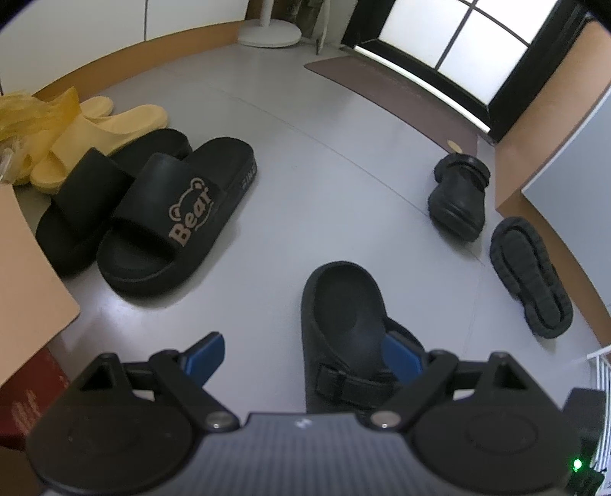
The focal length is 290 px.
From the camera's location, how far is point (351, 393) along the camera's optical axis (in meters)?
0.22

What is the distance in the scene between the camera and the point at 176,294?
0.30 meters

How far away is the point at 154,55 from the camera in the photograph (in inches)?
19.88

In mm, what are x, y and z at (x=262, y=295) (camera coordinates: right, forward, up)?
(-47, 328, -32)

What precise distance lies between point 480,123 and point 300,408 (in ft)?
3.69

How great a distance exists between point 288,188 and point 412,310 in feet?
0.84

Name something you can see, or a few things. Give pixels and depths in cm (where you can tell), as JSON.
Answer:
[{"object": "upright chunky black clog", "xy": [458, 198], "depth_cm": 42.4}, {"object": "red box", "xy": [27, 397]}, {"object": "cardboard box", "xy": [27, 267]}, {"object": "strap clog", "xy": [340, 317]}]

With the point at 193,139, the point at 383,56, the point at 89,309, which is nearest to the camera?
the point at 89,309

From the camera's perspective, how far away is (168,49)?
0.52 metres

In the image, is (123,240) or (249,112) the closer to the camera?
(123,240)

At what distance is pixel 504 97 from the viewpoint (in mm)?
694

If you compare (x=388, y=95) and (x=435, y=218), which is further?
(x=388, y=95)

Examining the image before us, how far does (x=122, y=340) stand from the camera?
25.6 centimetres

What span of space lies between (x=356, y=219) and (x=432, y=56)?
0.90m

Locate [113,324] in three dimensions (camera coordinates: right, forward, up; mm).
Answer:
(-212, 259, -63)

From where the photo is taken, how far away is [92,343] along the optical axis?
240mm

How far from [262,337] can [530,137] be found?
86.3cm

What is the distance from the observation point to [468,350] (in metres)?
0.37
